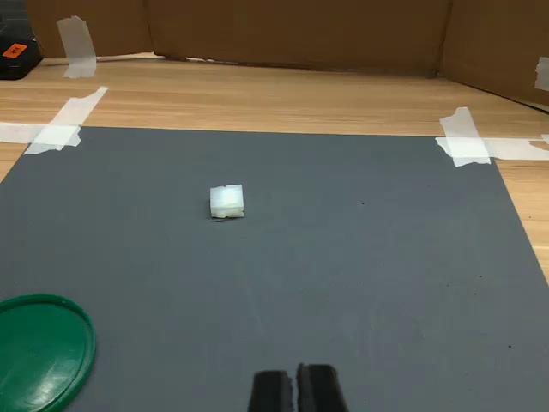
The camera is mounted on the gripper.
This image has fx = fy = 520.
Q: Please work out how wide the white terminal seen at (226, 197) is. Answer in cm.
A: approximately 2.4 centimetres
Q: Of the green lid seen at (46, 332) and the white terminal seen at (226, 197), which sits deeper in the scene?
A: the white terminal
